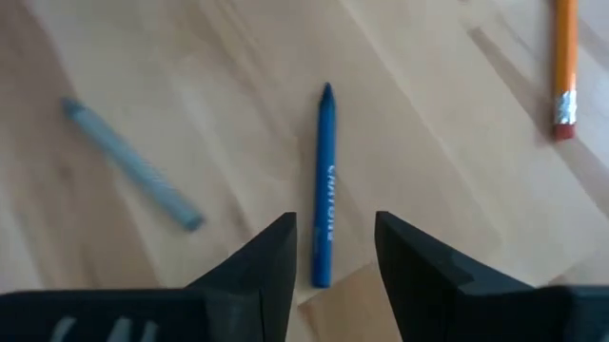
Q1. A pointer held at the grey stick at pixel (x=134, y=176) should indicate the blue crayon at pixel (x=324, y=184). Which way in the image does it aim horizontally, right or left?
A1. Right.

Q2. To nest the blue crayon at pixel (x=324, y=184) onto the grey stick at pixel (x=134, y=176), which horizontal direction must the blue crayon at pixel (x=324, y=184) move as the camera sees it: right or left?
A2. Left.

